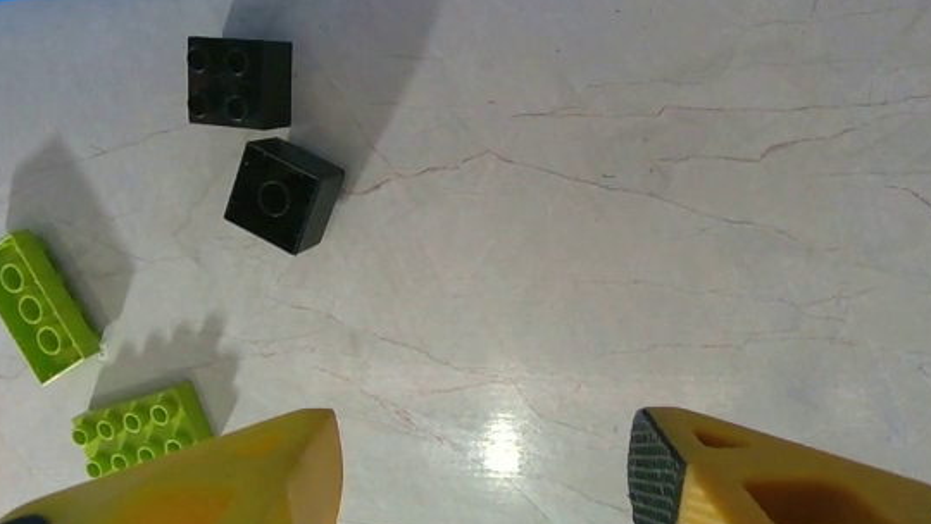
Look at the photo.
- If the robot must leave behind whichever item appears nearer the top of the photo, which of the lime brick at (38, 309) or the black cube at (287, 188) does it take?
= the lime brick
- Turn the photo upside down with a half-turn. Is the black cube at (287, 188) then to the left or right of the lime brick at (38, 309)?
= left
